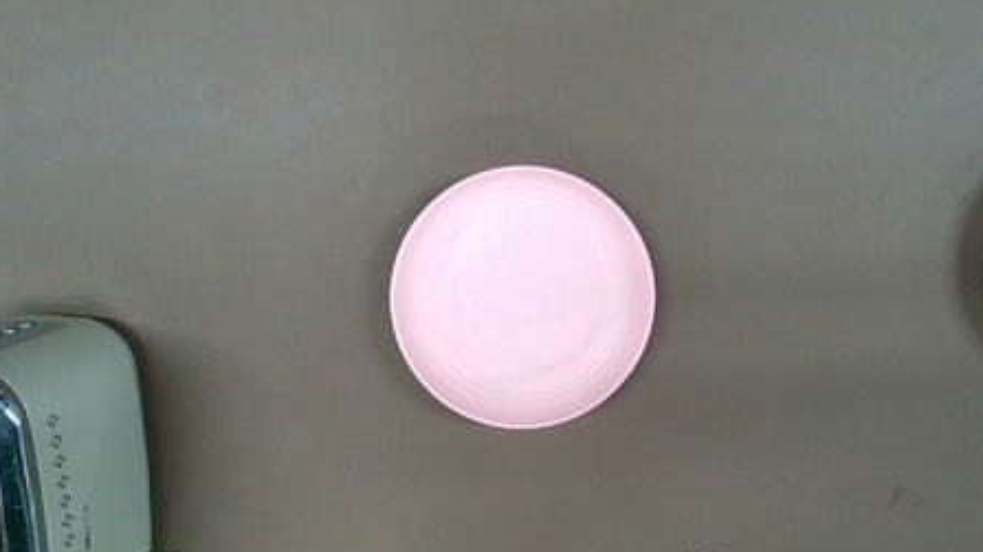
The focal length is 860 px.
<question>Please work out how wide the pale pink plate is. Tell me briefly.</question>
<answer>Close to 19.9 centimeters.</answer>
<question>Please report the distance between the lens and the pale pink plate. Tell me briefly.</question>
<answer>66.1 centimeters.</answer>
